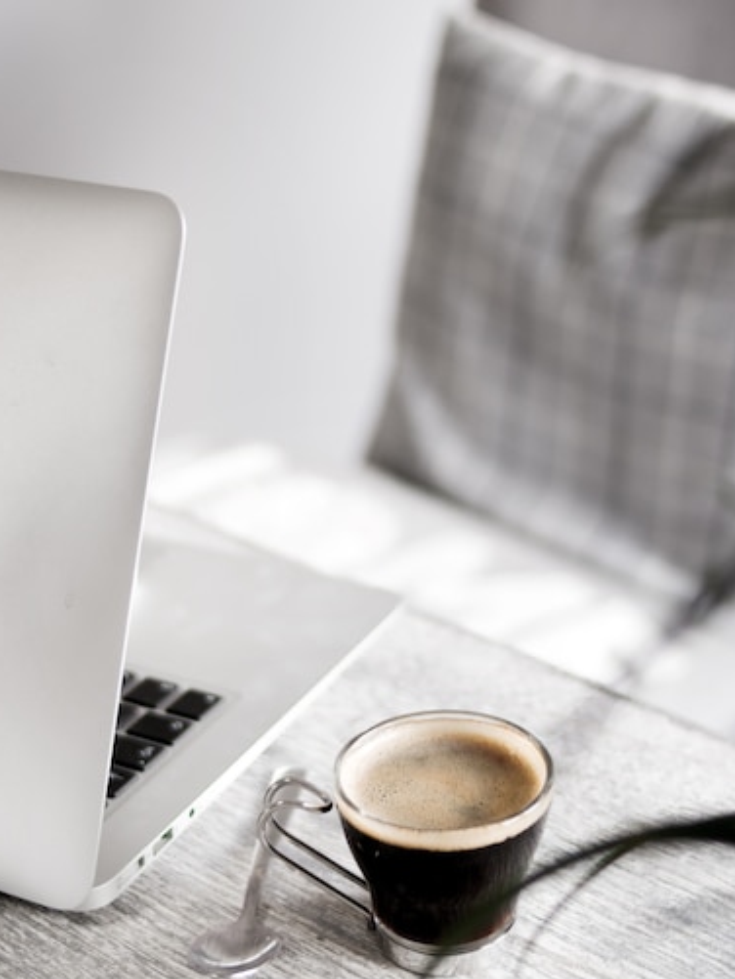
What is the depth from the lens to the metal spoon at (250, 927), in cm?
57.9
